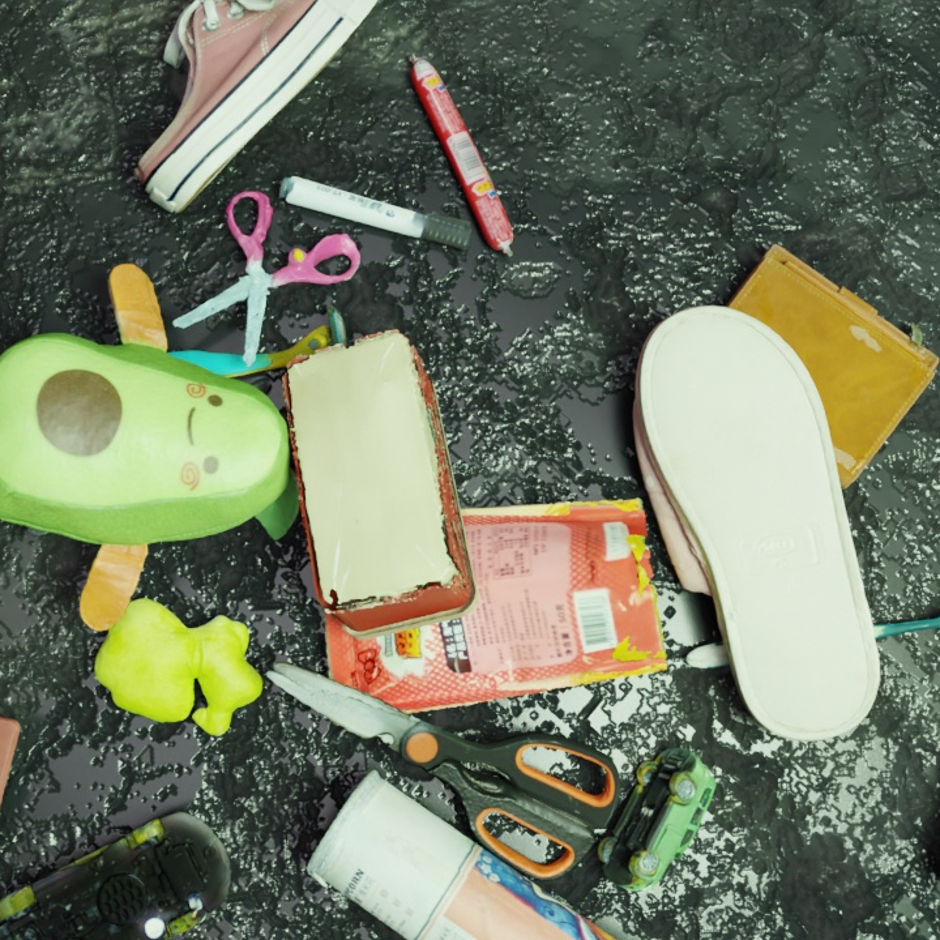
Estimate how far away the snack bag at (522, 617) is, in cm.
73.6
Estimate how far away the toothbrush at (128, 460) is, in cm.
77.3
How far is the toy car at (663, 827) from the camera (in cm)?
72.1
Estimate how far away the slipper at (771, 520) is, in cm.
73.7
